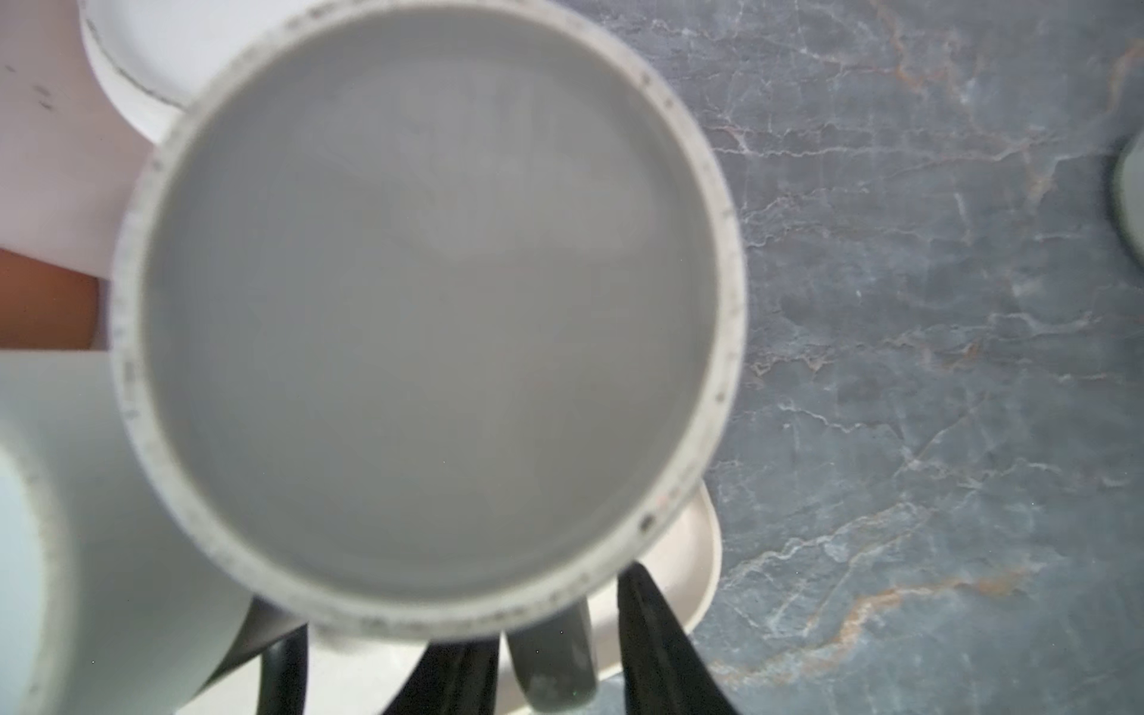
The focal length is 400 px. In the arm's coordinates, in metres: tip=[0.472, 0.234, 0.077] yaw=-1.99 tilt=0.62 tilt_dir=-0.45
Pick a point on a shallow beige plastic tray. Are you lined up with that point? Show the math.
Shallow beige plastic tray: at (359, 671)
Where the gripper would land if it went straight down: (551, 519)
Gap right in the picture: about -0.069 m
Gap up in the picture: about -0.049 m
Picture right, in the arm's axes = (cos(yaw), sin(yaw)) = (cos(-1.99), sin(-1.99)) = (-0.407, -0.913)
Picture up, in the arm's axes = (-sin(yaw), cos(yaw)) = (0.913, -0.407)
Move = gap right * picture right + gap up * picture up = -0.069 * (-0.407, -0.913) + (-0.049) * (0.913, -0.407) = (-0.017, 0.083) m
New position = tip + move = (0.472, 0.234) + (-0.017, 0.083) = (0.455, 0.317) m
Distance to move = sqrt((-0.017)^2 + 0.083^2) = 0.085 m
Lined up (within 0.02 m)? 0.085 >= 0.02, so no
